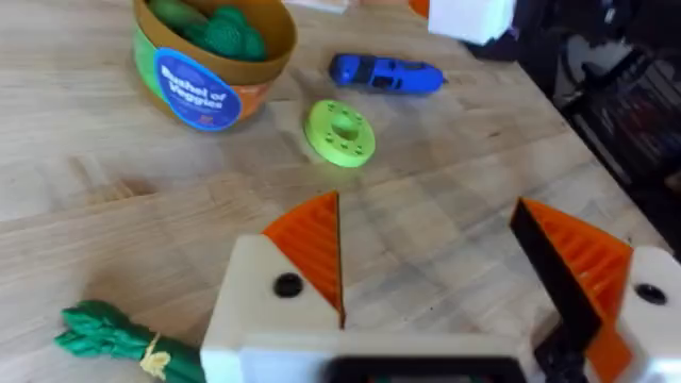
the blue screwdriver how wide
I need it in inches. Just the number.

1.8

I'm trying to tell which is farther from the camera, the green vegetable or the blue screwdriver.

blue screwdriver

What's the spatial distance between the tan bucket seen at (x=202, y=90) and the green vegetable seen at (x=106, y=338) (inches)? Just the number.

7.7

